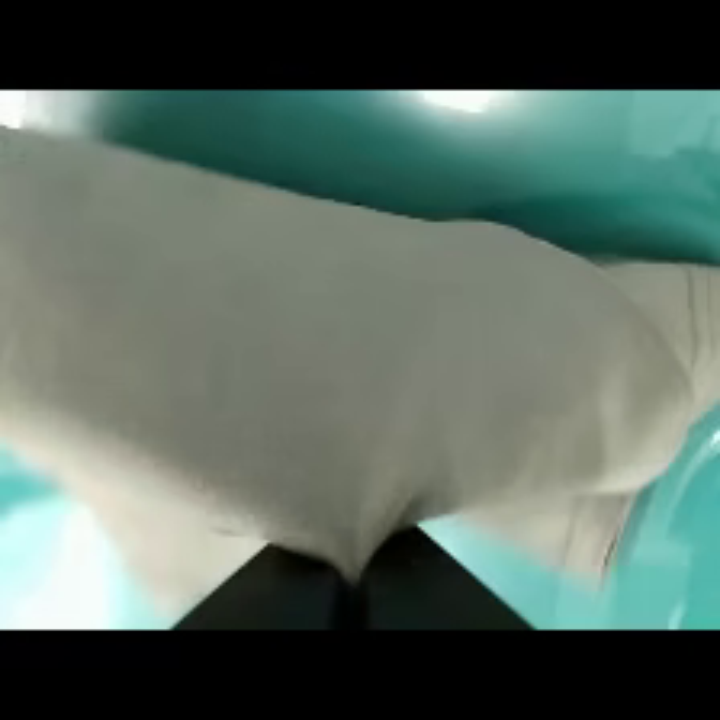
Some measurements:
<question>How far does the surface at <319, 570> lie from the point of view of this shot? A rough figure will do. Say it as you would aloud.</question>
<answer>one hundred twenty-two millimetres</answer>
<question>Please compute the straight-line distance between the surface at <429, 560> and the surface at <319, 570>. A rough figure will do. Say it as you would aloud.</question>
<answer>twenty millimetres</answer>
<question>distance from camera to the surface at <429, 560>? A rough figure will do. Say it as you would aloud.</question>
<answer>one hundred twenty-seven millimetres</answer>
